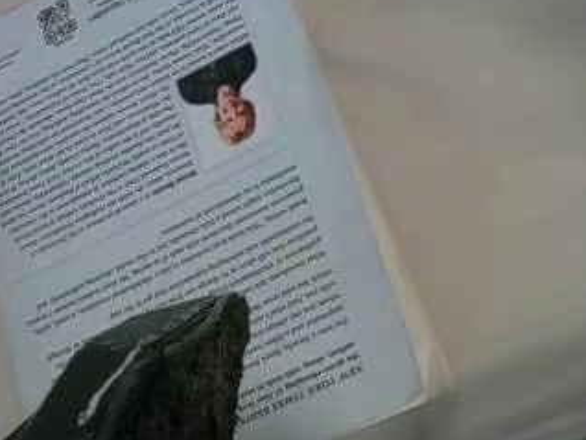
What is the true 3D distance from the surface at <170, 254> to the surface at <539, 306>?
Approx. 12.5 cm
From this vantage point, how far off is the surface at <139, 142>?
Approx. 26.4 cm
At what distance from the camera does the surface at <539, 306> appear?
Approx. 24.8 cm
What's the camera's distance to the surface at <170, 254>?
Approx. 25.2 cm
